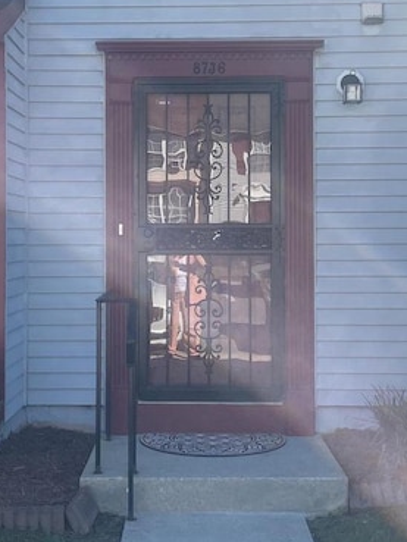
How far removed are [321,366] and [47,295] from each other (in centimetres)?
177

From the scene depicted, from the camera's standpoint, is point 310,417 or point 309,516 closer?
point 309,516

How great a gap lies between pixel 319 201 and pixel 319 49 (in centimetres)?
95

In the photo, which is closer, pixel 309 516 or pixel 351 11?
pixel 309 516

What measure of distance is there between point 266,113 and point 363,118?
0.60m

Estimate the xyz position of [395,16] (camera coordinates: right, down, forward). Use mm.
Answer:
(1197, -1585, 6248)

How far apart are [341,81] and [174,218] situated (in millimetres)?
1341

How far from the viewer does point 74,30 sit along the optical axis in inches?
245

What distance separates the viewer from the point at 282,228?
20.6 ft

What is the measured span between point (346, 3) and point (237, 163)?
121cm

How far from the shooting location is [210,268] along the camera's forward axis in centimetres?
631

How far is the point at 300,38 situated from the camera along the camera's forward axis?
20.4 ft

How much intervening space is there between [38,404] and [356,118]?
8.80ft

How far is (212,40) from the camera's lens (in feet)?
20.3

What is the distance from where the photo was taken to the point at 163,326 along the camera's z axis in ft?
20.8

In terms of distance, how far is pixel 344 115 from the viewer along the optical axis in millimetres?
6273

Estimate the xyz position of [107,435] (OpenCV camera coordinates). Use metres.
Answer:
(-0.58, 0.99, 6.10)

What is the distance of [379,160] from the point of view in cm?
629

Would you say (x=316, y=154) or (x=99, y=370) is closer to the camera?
(x=99, y=370)

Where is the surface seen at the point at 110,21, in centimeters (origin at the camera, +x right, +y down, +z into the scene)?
(-58, -157, 623)

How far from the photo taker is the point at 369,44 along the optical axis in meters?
6.25
